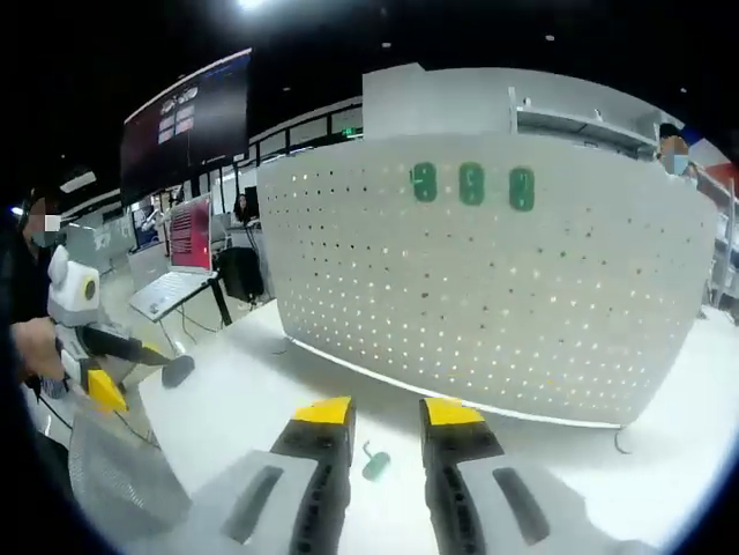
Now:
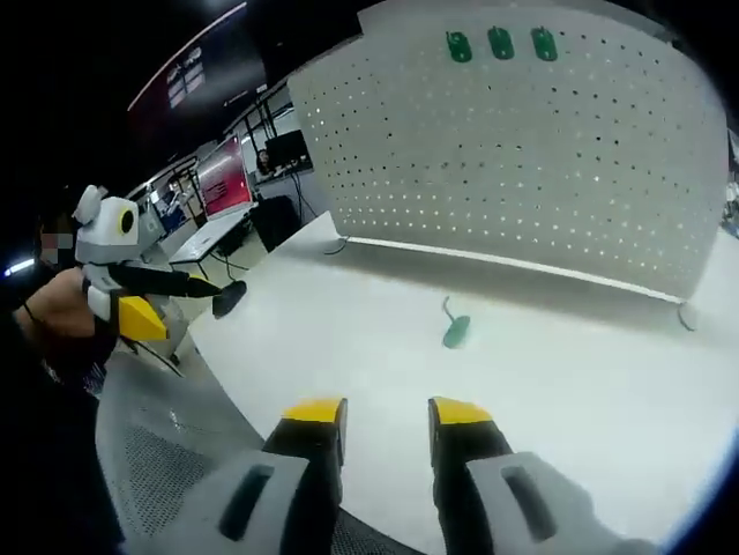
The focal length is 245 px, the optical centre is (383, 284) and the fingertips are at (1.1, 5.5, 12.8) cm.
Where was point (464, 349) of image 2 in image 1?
[381, 483]
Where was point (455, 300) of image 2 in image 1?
[377, 438]
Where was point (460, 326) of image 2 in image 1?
[378, 463]
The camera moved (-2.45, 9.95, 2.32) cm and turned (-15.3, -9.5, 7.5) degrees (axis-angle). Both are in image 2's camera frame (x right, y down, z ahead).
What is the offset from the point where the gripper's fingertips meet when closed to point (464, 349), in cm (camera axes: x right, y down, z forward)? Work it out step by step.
Match in image 1: (381, 483)
Lens distortion: too large to triangulate
Depth ≈ 25.3 cm
Right of the camera ≈ 8.9 cm
Down from the camera ≈ 7.2 cm
Offset = (right, down, depth) - fingertips = (8.9, 7.2, 25.3) - (1.1, 5.5, 12.8) = (7.8, 1.7, 12.5) cm
Between the fingers? no
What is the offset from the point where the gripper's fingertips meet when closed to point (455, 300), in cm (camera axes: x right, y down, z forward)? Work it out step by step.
Match in image 1: (377, 438)
Lens distortion: too large to triangulate
Depth ≈ 31.5 cm
Right of the camera ≈ 9.5 cm
Down from the camera ≈ 2.2 cm
Offset = (right, down, depth) - fingertips = (9.5, 2.2, 31.5) - (1.1, 5.5, 12.8) = (8.4, -3.3, 18.7) cm
Between the fingers? no
